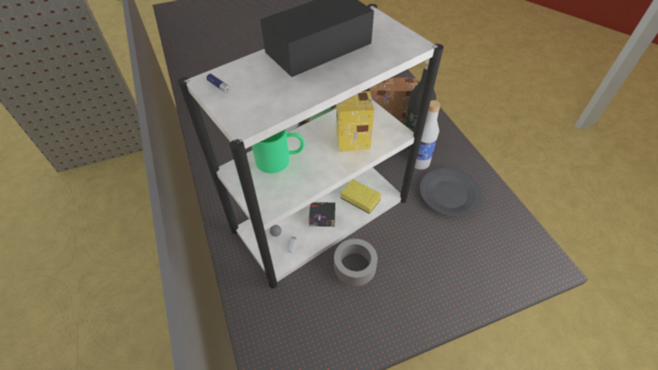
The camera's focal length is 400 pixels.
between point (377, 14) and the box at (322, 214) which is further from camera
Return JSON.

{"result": "box at (322, 214)"}

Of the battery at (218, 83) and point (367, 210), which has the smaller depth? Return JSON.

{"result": "battery at (218, 83)"}

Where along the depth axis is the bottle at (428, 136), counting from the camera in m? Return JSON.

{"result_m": 1.133}

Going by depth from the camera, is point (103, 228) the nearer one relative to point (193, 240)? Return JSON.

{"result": false}

